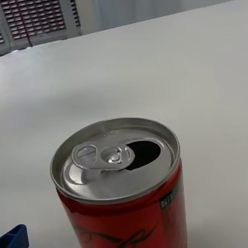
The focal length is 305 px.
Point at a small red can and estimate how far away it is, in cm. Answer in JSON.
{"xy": [130, 235], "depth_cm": 11.1}
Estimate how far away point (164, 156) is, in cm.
11.7
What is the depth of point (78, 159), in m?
0.119
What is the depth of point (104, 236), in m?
0.112
